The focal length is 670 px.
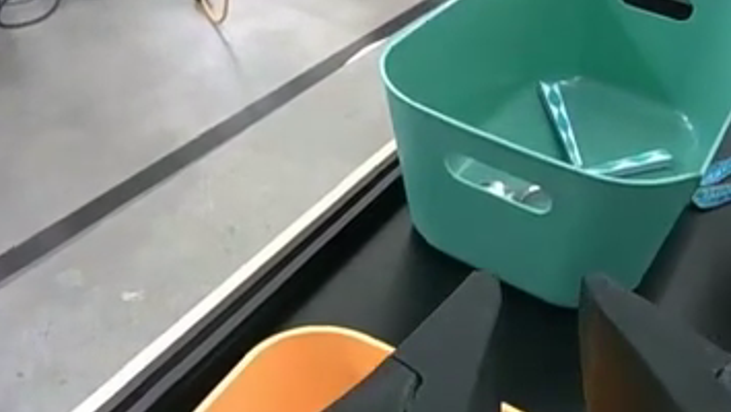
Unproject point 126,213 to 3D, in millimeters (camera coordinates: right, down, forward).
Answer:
(-556, 15, 1703)

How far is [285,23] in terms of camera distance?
2.392 metres

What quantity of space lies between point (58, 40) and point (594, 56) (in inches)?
85.80

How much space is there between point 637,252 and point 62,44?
2324 mm

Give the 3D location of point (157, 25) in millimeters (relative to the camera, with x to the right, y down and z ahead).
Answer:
(-693, -615, 2396)

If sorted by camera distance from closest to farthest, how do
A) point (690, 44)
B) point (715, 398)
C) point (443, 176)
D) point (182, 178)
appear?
point (715, 398), point (443, 176), point (690, 44), point (182, 178)

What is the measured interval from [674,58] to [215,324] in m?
0.386

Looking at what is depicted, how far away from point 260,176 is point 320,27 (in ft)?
2.666

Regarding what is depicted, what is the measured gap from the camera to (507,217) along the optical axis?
345mm

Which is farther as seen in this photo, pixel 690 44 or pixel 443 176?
pixel 690 44

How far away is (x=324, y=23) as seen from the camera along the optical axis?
2388 mm

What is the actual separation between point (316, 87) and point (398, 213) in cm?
167.4

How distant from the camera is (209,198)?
5.663 ft

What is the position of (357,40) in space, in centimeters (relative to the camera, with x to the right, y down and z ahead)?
(-2.2, -56.5, 229.4)

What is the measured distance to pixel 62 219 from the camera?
1.696 m

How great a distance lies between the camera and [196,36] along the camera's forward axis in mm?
2334

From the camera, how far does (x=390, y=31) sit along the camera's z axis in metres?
2.337

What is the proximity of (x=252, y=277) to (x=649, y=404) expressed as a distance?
340 mm

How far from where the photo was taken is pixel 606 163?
1.539 feet

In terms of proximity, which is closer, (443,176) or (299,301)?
(443,176)

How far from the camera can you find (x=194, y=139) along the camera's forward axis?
191.1cm

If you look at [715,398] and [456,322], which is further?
[456,322]

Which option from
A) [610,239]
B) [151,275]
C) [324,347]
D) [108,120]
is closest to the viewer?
[324,347]
